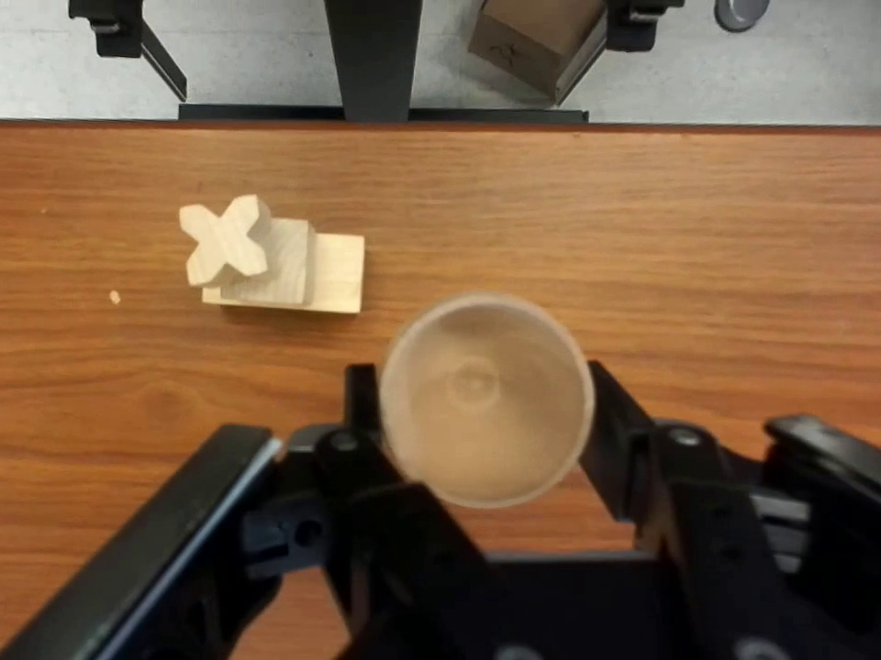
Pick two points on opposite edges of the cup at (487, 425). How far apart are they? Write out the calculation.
True size ≈ 4.8 cm
Edges: (487, 293), (487, 507)
Size in the image = 507 − 293 = 214 px
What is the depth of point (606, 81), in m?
1.019
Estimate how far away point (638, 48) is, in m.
0.338
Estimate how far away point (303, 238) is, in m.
0.231
